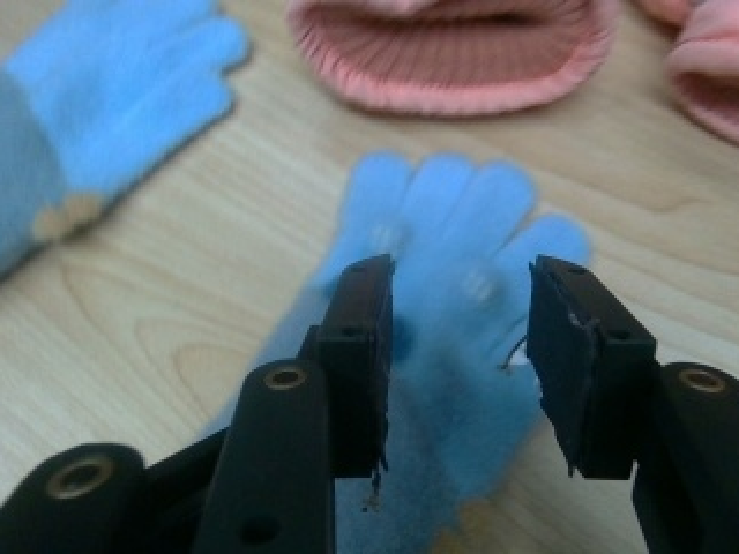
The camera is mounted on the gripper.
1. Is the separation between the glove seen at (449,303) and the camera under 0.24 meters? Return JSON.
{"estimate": true}
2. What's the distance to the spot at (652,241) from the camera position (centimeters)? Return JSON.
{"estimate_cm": 15.1}
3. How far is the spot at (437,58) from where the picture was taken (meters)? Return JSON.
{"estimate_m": 0.157}
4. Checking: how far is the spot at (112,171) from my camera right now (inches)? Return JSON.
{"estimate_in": 6.4}
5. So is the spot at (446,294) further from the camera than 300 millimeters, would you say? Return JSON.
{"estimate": false}
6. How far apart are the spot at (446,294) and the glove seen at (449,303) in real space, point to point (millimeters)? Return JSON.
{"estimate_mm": 2}
